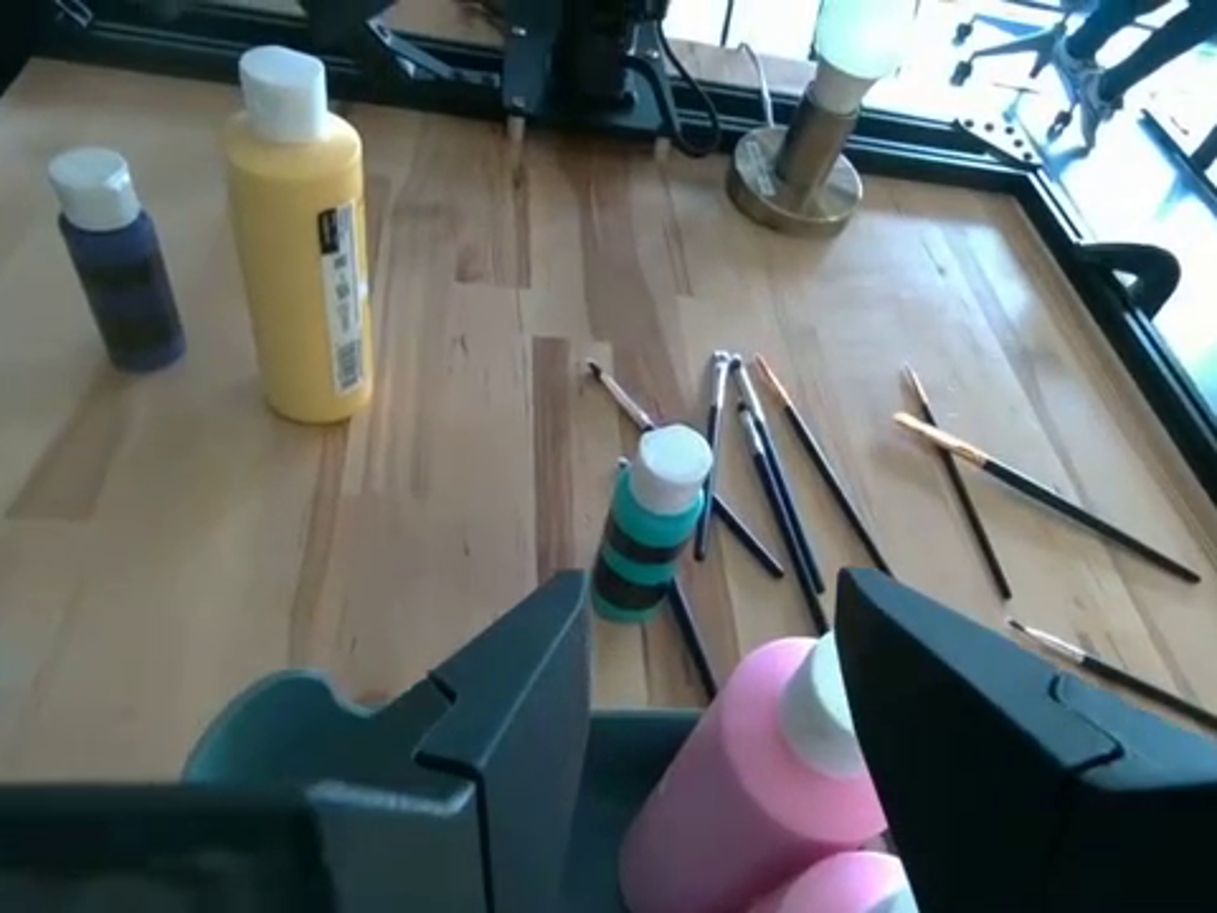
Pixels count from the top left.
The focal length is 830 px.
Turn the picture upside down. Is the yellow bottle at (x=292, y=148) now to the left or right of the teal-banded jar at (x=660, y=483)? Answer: Right
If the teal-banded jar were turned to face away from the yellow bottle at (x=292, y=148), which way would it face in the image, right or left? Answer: Right
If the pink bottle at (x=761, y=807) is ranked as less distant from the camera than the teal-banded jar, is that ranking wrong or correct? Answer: Correct
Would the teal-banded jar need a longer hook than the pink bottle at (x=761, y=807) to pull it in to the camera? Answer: Yes
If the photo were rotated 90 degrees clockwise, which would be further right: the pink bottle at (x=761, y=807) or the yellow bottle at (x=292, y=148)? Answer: The yellow bottle
